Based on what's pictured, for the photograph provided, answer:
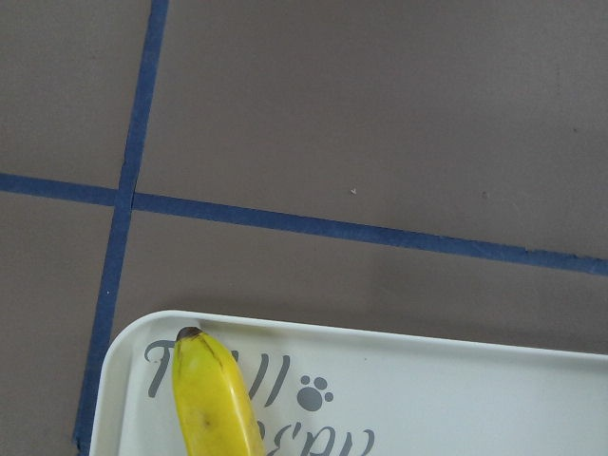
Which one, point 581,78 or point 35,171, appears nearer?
point 35,171

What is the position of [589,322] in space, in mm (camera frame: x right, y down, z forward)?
(168, 54, 259)

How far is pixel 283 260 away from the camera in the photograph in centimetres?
25.0

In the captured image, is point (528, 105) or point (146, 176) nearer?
point (146, 176)

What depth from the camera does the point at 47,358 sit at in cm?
23.6

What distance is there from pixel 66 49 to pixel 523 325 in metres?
0.308

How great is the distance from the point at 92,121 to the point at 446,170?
0.675ft

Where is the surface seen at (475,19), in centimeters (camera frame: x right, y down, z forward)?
(10.5, -13.0, 27.2)

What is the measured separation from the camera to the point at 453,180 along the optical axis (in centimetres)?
26.2

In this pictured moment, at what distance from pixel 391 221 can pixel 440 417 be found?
11.3cm

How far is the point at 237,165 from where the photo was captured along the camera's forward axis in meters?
0.253

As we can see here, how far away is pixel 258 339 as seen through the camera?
0.242 meters

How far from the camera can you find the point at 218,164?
0.253 metres

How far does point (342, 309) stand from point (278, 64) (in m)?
0.148

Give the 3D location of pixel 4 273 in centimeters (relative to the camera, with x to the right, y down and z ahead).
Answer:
(-16.3, 2.3, 23.9)

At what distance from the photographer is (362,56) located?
26.5cm

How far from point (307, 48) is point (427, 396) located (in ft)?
0.696

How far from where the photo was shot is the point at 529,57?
0.272 metres

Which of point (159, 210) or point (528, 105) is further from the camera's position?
point (528, 105)

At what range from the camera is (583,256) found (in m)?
0.263

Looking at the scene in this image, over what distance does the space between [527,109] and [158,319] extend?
248 mm
